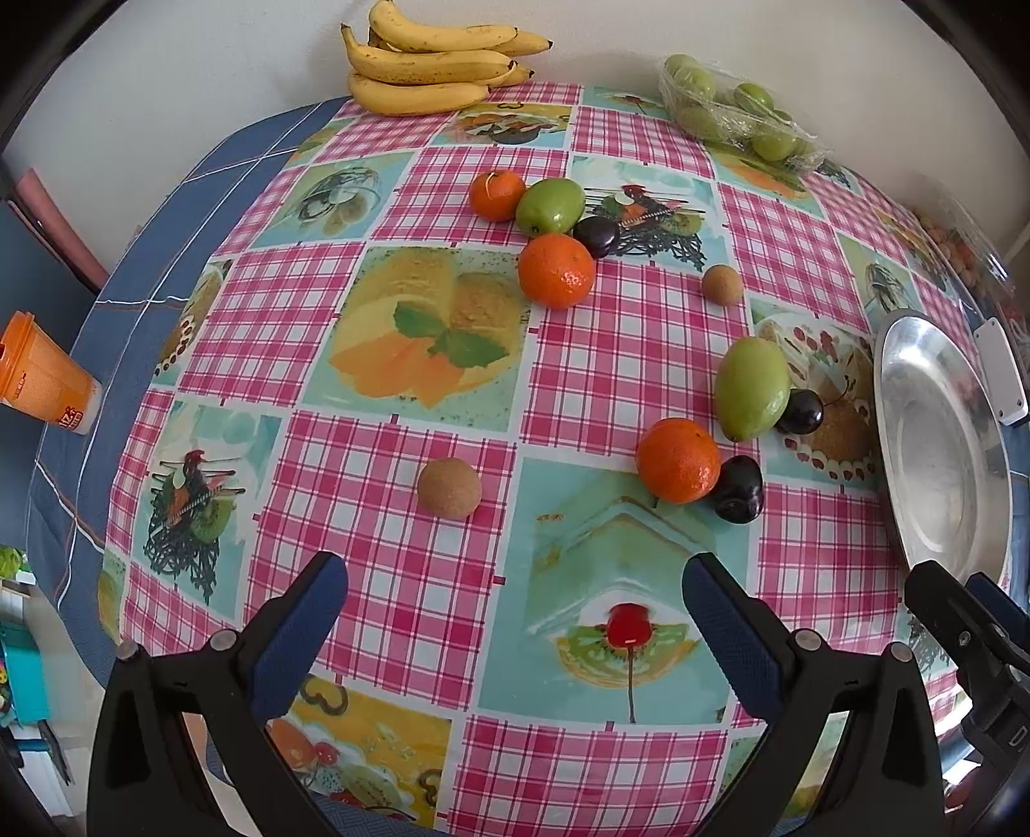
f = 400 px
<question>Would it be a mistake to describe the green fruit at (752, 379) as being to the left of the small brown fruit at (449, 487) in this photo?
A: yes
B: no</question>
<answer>A</answer>
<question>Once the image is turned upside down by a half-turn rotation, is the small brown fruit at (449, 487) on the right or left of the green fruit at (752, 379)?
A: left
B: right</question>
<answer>B</answer>
